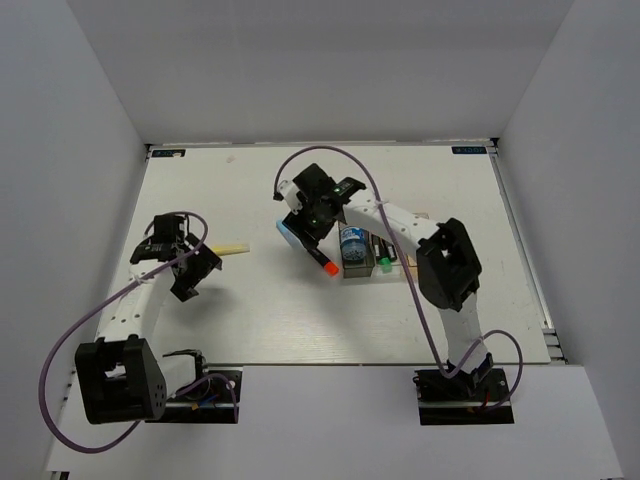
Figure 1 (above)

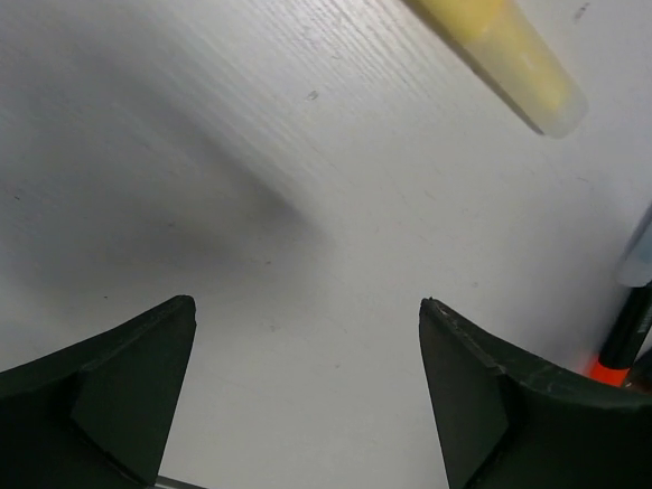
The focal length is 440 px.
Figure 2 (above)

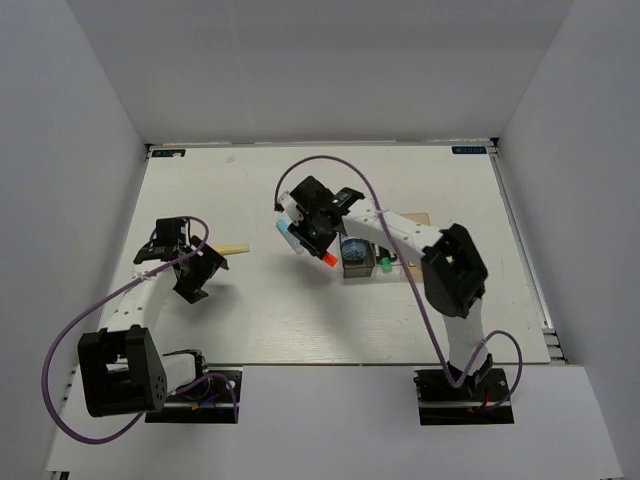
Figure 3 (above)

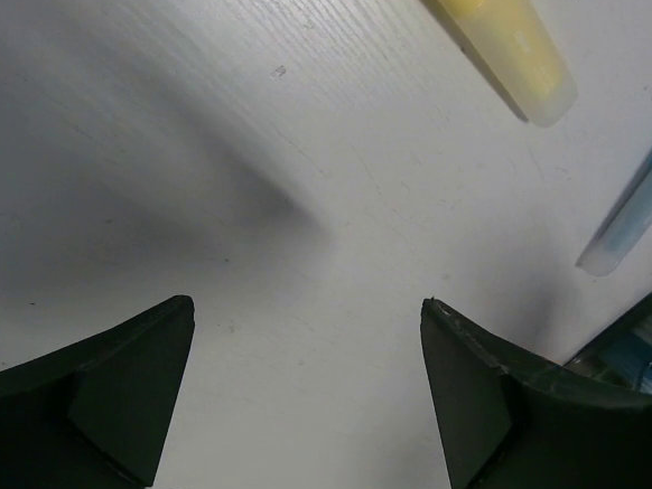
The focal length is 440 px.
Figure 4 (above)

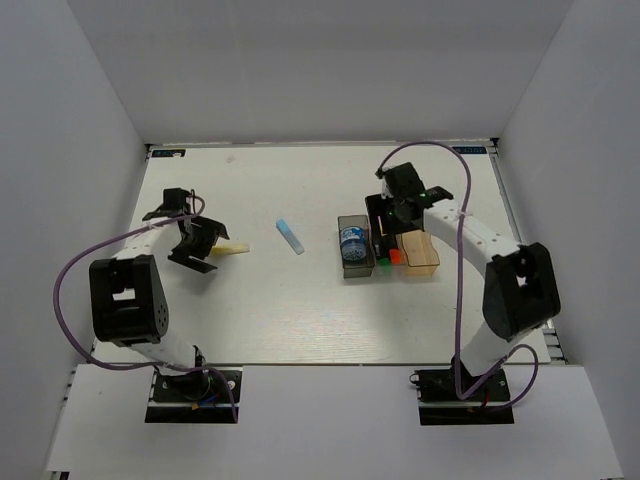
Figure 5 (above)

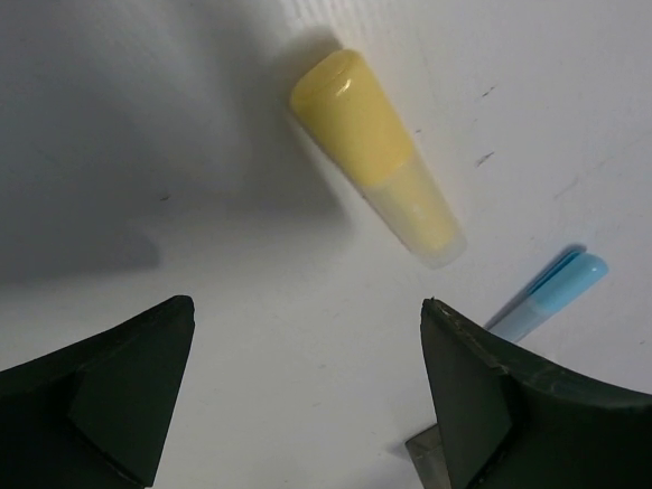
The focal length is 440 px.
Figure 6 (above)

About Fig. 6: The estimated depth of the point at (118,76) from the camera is 11.3 centimetres.
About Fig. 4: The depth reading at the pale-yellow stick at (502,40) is 16.2 centimetres.
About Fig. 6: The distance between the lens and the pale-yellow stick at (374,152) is 13.8 centimetres.
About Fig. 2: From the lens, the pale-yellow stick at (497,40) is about 17.7 centimetres away.
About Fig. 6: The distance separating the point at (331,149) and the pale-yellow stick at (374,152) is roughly 1.4 centimetres.
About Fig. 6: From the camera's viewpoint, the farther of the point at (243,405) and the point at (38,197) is the point at (243,405).
